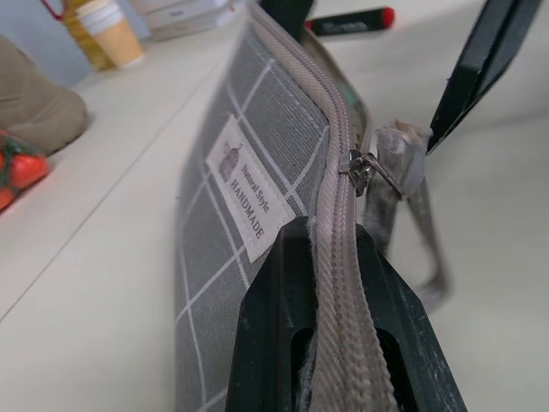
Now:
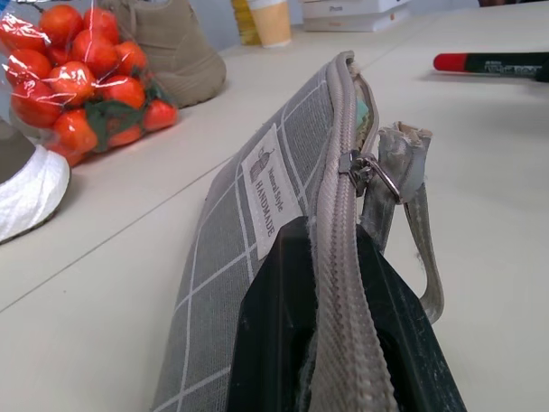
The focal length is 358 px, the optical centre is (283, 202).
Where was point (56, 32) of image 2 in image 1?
out of view
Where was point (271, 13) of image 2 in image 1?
[114, 33]
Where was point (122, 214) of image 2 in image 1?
[19, 280]
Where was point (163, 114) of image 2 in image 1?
[31, 167]
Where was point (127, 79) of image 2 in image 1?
out of view
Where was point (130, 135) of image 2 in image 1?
[1, 199]
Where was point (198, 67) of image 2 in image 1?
[52, 109]
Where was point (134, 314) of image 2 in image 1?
[60, 365]
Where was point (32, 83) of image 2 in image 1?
out of view
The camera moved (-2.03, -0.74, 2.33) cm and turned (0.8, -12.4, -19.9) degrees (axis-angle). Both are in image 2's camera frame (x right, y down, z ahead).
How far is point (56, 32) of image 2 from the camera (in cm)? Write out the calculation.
In image 1: out of view, so can't triangulate
Estimated depth ≈ 33.4 cm
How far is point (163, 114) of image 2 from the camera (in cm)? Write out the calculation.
In image 1: (31, 167)
Lens distortion: small
Corrected for the turn = (31, 167) rotated by (-0.8, 12.4, 19.9) degrees = (154, 113)
Parallax in x = 154 − 163 = -9 px, too small to triangulate
Estimated depth ≈ 38.1 cm
